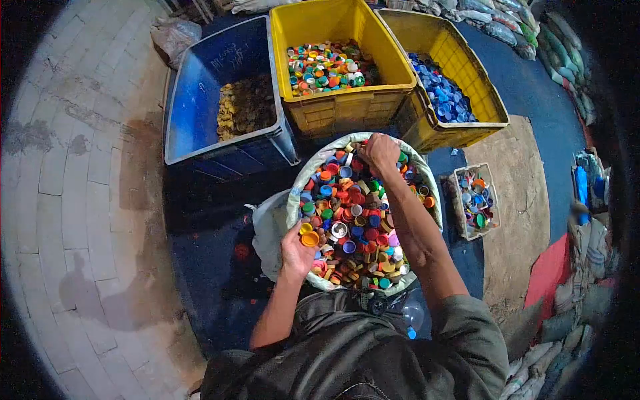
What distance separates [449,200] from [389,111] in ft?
2.966

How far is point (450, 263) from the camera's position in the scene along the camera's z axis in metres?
0.268

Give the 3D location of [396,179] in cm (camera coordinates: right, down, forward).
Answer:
(17.4, -4.6, 40.2)

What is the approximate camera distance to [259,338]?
364 mm

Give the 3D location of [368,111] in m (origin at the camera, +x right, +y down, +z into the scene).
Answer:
(0.190, -0.308, 0.639)

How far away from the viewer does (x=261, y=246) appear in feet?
2.844

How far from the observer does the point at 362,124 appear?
0.772 meters

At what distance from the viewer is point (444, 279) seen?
249mm

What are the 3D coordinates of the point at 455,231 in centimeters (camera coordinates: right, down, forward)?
(102.2, 21.5, 119.8)

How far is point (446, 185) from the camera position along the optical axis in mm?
1207

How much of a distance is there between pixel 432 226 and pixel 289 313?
341mm

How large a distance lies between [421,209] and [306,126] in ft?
1.676

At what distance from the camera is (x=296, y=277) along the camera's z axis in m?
0.407

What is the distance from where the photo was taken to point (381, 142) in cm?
45.4

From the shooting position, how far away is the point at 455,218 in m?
1.194
